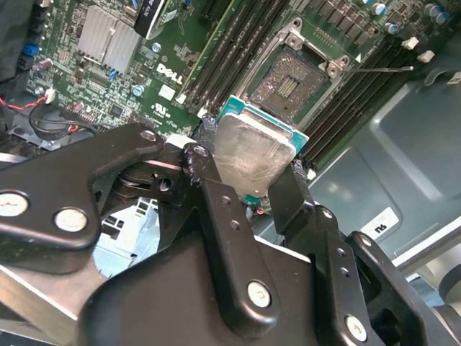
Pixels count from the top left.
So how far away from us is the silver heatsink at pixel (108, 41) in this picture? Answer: 9.6 inches
